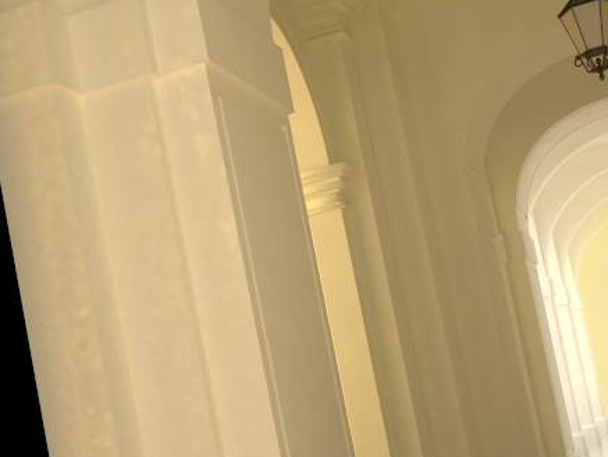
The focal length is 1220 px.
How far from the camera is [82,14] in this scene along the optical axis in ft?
21.6

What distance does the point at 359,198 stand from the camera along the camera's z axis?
13178mm

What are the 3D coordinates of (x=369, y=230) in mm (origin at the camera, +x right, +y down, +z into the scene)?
(689, 35, 13107)

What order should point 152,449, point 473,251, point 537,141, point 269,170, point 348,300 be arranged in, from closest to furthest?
1. point 152,449
2. point 269,170
3. point 348,300
4. point 473,251
5. point 537,141

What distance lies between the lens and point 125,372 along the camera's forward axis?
6293 millimetres

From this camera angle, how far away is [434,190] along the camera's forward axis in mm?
14757

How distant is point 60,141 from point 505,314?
1000cm

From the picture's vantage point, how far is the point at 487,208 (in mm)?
15705

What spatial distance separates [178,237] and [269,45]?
1784 mm

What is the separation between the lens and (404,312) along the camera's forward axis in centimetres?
1342

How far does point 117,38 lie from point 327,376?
2.33 m

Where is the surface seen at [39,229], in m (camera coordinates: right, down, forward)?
(-1.36, 0.00, 6.24)

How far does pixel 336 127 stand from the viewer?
1334 cm

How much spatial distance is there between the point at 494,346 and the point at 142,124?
868 cm

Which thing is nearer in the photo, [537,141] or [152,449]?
[152,449]

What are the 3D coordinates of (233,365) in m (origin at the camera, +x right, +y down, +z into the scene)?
(-0.37, 0.71, 6.28)

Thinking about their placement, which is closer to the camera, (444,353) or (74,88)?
(74,88)

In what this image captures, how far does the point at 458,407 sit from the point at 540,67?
4.81m

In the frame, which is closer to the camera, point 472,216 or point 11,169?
point 11,169

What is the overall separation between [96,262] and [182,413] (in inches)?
35.4

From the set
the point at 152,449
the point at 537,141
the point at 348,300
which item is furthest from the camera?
the point at 537,141

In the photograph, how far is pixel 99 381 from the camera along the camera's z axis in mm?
6056

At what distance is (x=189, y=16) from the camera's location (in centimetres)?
651
